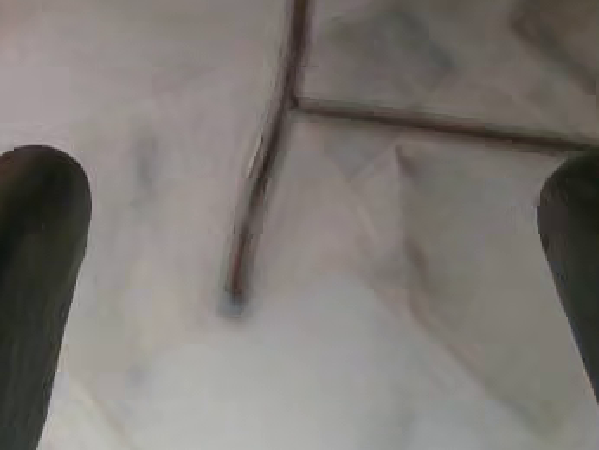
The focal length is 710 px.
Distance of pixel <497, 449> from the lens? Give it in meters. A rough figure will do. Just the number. 0.68
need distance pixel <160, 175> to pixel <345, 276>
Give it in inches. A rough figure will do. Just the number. 10
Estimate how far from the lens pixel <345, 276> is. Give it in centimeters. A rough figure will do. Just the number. 76
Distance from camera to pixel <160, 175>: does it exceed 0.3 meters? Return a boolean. True
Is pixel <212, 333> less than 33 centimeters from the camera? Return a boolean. False
